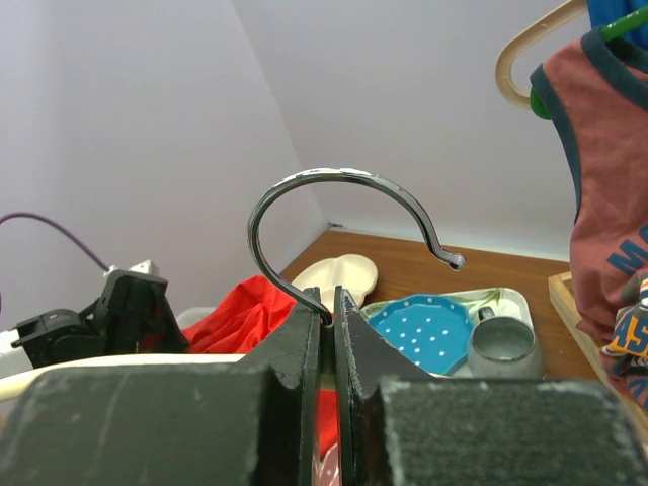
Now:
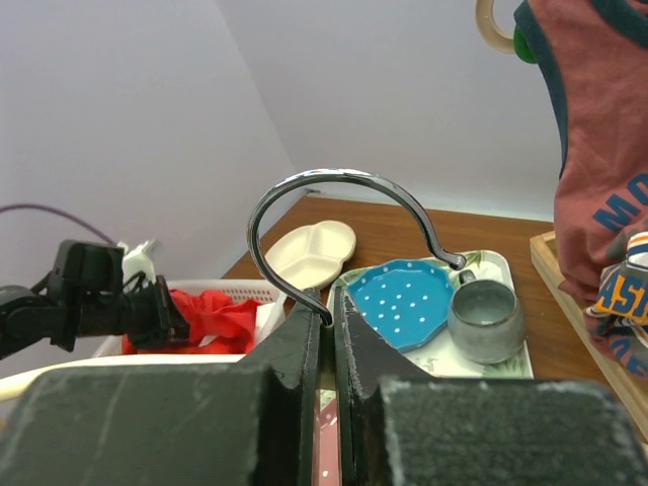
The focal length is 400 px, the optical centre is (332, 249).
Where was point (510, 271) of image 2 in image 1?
[529, 309]
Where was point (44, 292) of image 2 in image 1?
[90, 317]
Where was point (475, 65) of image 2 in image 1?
[494, 113]
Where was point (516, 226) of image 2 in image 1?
[535, 265]
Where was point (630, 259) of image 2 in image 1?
[642, 301]
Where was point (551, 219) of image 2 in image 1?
[568, 260]
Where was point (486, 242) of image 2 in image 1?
[505, 280]
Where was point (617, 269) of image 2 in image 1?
[630, 311]
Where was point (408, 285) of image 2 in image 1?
[428, 319]
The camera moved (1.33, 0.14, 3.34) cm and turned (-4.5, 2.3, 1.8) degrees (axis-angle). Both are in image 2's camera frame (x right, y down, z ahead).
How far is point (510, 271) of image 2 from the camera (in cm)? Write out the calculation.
Same point in image 1: (529, 309)
Lens distortion: small
Corrected for the turn = (529, 309) rotated by (4.5, -2.3, -1.8) degrees = (509, 271)
Disparity in x = 509 - 510 = -1 px, too small to triangulate
Estimated depth ~ 63.9 cm
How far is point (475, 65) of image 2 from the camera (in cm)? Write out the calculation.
Same point in image 1: (494, 113)
Lens distortion: small
Corrected for the turn = (494, 113) rotated by (4.5, -2.3, -1.8) degrees = (475, 74)
Disparity in y = 74 - 65 = 9 px, too small to triangulate
Estimated depth ~ 62.9 cm
